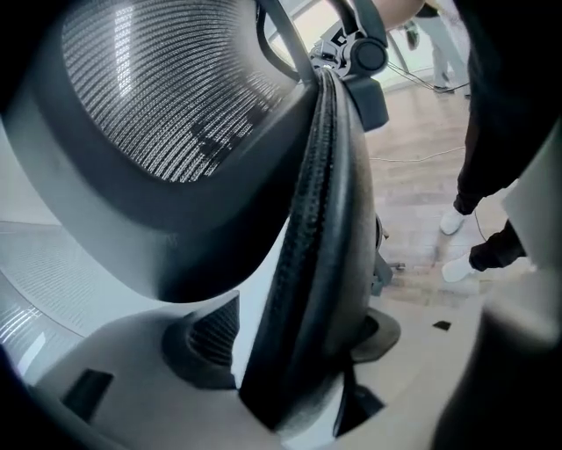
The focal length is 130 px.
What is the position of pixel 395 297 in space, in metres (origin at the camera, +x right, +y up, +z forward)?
(0.699, -0.448, 0.610)

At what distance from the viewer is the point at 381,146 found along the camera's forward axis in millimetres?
1030

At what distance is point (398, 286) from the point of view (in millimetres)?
630

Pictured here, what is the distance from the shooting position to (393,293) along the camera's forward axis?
0.63 metres

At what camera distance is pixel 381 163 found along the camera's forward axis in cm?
98.4

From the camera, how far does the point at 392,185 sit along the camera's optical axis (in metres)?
0.86

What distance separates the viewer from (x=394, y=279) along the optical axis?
0.66 metres

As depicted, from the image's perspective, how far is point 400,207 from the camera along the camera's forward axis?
2.526ft

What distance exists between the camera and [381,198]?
90.2cm

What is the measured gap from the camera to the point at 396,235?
743mm

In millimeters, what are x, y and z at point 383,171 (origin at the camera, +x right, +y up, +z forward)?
(883, 468, 952)
